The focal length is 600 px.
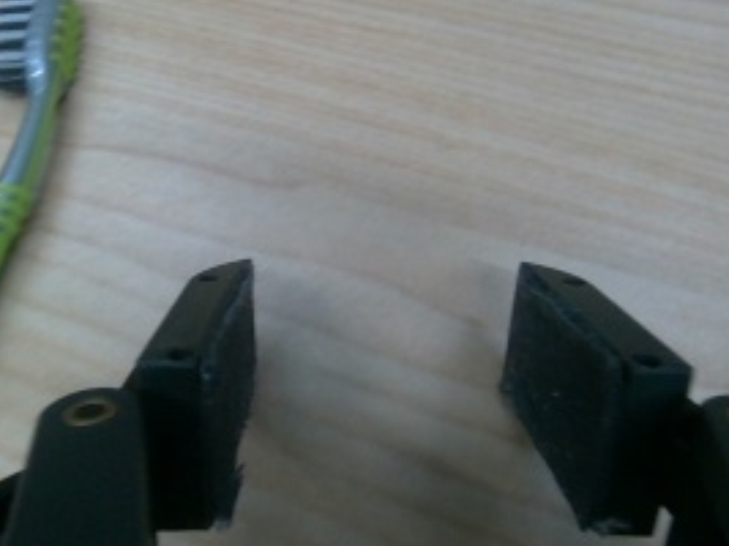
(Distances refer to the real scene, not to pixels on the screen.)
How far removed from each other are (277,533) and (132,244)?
0.207 ft

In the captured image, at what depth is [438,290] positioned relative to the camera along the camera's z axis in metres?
0.118

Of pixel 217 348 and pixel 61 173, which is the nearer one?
pixel 217 348

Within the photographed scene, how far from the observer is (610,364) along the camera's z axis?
0.070m

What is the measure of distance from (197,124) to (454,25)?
6.6 cm

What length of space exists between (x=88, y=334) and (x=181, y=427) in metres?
0.055

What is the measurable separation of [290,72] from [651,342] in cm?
10.0

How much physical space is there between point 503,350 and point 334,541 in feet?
0.152

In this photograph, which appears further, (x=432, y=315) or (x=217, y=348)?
(x=432, y=315)

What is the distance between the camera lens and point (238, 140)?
0.427 ft

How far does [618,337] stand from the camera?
73 mm

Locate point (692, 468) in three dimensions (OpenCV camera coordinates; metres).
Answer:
(0.035, 0.021, 0.066)

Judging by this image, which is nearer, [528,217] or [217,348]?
[217,348]

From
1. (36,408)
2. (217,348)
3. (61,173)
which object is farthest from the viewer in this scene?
(61,173)

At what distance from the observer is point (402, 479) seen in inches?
4.09

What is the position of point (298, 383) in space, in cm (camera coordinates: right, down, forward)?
(-1.2, 2.1, 10.9)

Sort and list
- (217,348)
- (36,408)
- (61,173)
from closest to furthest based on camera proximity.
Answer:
1. (217,348)
2. (36,408)
3. (61,173)

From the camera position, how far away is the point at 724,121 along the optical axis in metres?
0.138

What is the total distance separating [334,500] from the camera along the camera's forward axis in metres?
0.102

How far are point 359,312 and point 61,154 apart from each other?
7.5cm

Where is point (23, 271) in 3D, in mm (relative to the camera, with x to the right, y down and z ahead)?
(-69, 0, 115)

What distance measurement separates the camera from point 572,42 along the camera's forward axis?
14.5 centimetres

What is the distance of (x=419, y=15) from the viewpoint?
0.147 m
